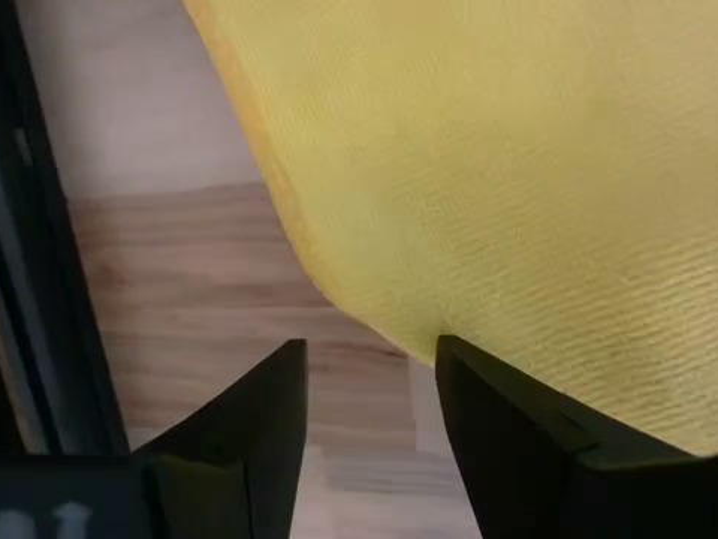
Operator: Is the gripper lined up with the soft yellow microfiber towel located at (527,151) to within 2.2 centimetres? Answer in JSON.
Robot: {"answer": false}
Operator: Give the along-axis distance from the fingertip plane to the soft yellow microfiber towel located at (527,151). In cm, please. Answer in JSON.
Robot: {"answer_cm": 0.9}
